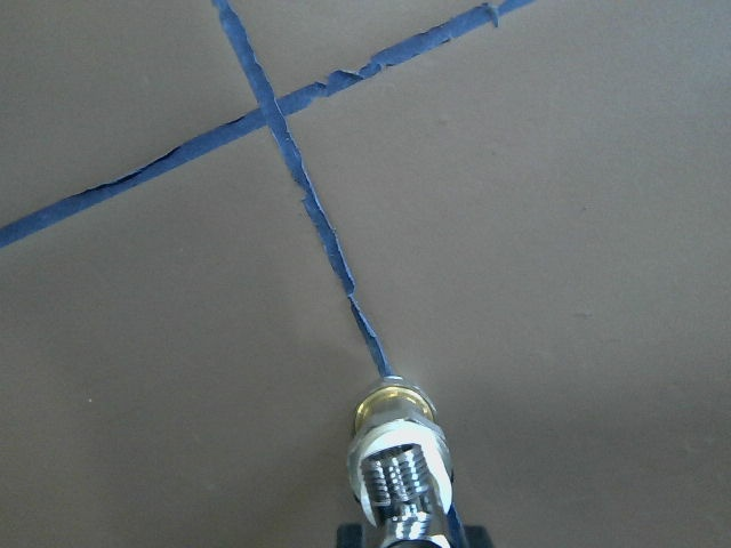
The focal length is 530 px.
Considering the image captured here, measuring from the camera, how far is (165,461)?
0.953ft

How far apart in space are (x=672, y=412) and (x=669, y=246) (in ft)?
0.295

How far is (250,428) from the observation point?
289 millimetres

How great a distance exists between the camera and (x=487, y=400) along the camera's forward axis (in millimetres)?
285

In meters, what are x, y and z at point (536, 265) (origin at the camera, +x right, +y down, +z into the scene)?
(0.090, -0.004, 0.281)

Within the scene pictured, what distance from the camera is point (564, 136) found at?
0.277 metres

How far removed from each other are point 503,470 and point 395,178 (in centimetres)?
16.9

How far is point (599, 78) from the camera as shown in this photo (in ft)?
0.903

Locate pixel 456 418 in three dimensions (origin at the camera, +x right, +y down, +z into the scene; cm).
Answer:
(4.8, 7.9, 28.6)

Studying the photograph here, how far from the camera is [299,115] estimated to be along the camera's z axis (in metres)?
0.279

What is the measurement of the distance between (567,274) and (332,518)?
18.4cm

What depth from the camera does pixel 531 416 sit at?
285 millimetres

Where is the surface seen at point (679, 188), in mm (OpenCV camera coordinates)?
(164, -44, 277)

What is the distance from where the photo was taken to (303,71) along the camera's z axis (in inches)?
10.93

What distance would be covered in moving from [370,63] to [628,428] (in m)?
0.239

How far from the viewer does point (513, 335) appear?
11.15 inches

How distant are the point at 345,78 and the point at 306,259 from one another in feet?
0.321

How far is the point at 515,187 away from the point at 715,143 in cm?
10.7
